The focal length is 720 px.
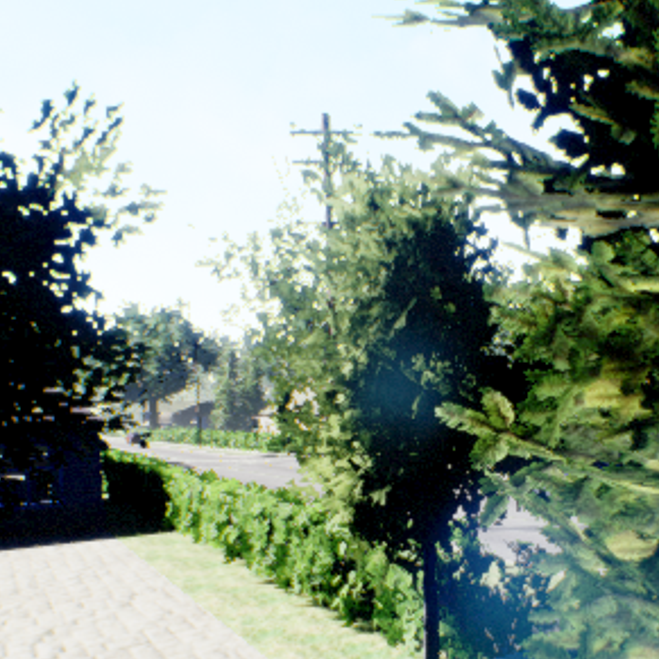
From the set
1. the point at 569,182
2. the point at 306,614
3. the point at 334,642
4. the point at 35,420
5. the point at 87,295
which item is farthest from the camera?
the point at 306,614

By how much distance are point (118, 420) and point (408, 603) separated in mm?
5132

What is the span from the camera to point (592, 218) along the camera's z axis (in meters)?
2.60

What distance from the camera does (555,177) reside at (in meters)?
3.46

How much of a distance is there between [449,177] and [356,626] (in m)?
9.89

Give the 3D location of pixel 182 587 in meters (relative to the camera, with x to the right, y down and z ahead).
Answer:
(-3.04, 5.44, 15.12)

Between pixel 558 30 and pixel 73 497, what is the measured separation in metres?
24.6

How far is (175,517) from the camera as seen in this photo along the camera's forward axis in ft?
71.5

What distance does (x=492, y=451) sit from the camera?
376cm

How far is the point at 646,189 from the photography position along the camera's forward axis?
282 cm

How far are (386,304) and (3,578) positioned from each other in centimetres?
1381

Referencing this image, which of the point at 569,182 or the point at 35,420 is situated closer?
the point at 569,182

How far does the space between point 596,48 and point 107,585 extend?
15.9m

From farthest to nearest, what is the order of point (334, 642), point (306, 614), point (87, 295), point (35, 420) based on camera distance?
point (306, 614) > point (334, 642) > point (87, 295) > point (35, 420)

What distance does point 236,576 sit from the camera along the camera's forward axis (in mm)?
15885

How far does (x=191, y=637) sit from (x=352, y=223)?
293 inches

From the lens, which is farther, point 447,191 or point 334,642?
point 334,642

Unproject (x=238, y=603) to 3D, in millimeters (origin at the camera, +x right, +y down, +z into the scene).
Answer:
(-1706, 5215, 13490)

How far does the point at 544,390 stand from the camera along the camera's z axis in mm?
2650

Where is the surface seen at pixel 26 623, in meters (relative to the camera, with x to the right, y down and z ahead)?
(-5.29, 5.25, 13.07)

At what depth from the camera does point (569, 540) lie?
1.90m

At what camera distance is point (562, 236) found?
11.9 ft

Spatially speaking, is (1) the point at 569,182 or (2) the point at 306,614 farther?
(2) the point at 306,614
